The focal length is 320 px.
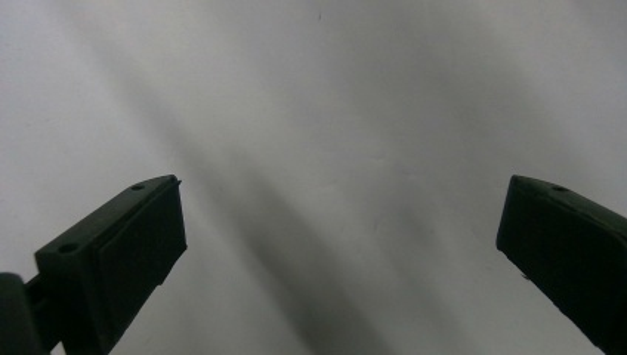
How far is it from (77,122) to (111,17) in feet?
0.14

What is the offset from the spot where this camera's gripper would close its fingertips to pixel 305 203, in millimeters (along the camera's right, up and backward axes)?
(-12, -3, -11)

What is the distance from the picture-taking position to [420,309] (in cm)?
12.6

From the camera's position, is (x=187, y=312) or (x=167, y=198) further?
(x=187, y=312)

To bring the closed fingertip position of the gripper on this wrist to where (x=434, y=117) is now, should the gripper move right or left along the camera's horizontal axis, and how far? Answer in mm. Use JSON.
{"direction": "right", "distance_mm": 37}

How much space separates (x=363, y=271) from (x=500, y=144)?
2.82 inches

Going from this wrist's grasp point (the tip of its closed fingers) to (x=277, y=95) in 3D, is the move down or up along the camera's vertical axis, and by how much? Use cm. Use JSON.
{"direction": "up", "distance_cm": 3.7}

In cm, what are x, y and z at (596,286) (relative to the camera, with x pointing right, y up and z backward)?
(5.8, -2.2, -6.5)

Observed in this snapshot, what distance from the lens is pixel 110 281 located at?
6.1 centimetres

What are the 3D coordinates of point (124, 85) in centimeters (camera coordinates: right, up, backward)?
(-7.1, 3.5, -12.1)

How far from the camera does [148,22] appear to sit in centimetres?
12.0

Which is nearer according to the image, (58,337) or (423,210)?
(58,337)

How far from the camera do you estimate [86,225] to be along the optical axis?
0.207 feet

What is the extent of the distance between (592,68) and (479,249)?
0.260 ft

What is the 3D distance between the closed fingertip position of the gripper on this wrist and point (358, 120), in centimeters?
3.1

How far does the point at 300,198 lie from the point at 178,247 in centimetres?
5.0

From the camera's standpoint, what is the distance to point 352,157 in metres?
0.12

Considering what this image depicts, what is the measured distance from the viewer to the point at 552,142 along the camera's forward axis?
0.12 metres

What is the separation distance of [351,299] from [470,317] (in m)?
0.05

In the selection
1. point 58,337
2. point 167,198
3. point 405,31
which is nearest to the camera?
point 58,337

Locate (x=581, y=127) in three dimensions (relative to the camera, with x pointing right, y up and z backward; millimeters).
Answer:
(102, 19, -121)

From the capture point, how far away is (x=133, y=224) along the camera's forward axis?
2.68 inches

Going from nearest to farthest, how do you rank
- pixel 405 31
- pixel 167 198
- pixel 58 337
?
pixel 58 337 < pixel 167 198 < pixel 405 31

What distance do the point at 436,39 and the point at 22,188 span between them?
16.8 cm

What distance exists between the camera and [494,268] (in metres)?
0.12

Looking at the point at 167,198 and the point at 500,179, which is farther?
the point at 500,179

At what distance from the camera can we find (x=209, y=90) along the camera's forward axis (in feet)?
0.40
